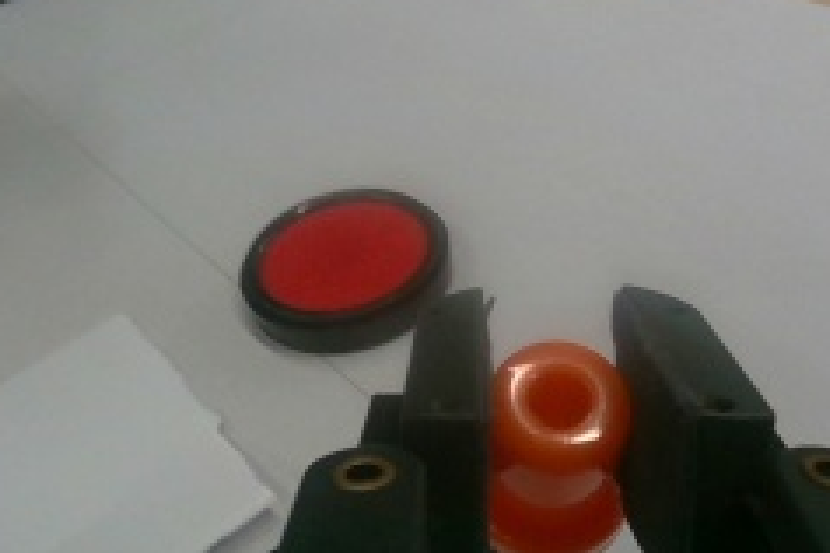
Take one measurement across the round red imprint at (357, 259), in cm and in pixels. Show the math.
Real span ≈ 5.5 cm
Edge pixels: (264, 259), (425, 259)
Apparent span = 425 - 264 = 161 px
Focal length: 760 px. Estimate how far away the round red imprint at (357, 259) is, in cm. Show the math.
Distance = focal length * real span / apparent span = 760 * 5.5 / 161 = 26.0 cm
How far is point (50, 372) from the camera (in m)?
0.24
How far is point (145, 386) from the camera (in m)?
0.23
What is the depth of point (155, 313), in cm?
25.9
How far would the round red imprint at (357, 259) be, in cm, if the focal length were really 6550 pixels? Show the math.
Distance = focal length * real span / apparent span = 6550 * 5.5 / 161 = 223.8 cm
